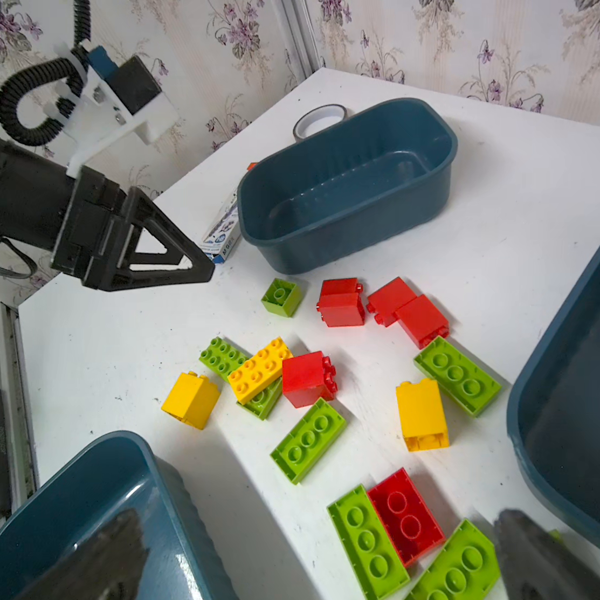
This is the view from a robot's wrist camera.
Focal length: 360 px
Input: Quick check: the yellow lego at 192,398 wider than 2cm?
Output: Yes.
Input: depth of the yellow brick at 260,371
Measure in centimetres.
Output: Approximately 34.5cm.
